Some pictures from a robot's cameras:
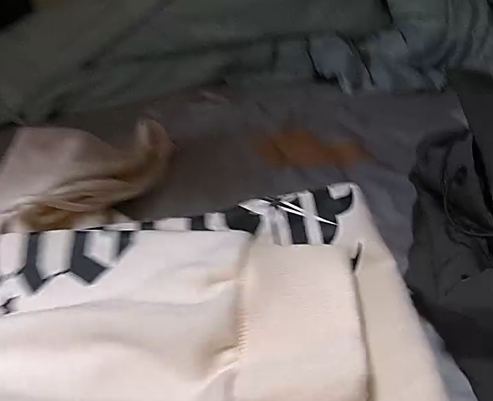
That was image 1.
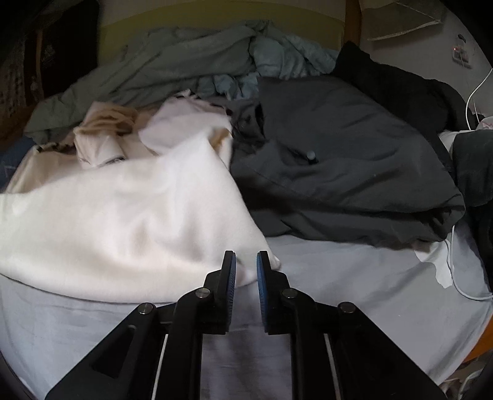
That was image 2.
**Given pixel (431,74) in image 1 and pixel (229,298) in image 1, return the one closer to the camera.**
Pixel (229,298) in image 1

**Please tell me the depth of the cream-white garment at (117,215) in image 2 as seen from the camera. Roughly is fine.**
16 centimetres

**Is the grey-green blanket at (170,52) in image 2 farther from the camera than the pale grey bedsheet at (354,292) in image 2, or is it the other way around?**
The grey-green blanket

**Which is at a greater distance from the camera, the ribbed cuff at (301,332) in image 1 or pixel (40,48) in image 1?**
Pixel (40,48) in image 1

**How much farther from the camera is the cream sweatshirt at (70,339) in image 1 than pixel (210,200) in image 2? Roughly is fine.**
5 centimetres

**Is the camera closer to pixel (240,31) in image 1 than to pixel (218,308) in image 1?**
No

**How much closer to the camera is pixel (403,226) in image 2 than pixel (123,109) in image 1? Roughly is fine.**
59 centimetres

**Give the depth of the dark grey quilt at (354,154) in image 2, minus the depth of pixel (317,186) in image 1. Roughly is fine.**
-24 centimetres

